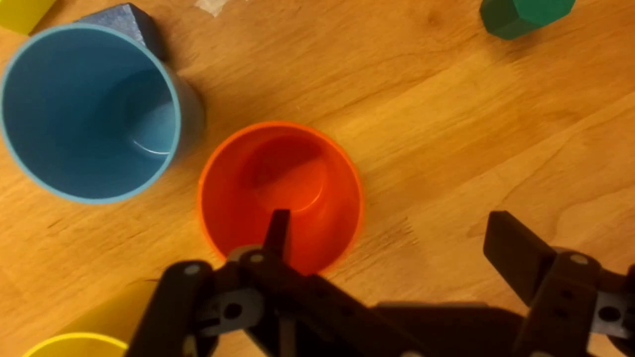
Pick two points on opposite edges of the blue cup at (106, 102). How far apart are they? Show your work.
Actual span ~ 7.9 cm
Endpoints: (12, 155), (169, 68)
Span in pixels = sqrt((169 - 12)**2 + (155 - 68)**2) = 179 px
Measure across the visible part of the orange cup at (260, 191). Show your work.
Actual span ~ 7.7 cm
Endpoints: (199, 181), (363, 210)
Span in pixels = sqrt((363 - 199)**2 + (210 - 181)**2) = 167 px
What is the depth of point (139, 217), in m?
0.252
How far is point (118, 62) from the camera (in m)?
0.201
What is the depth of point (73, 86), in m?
0.190
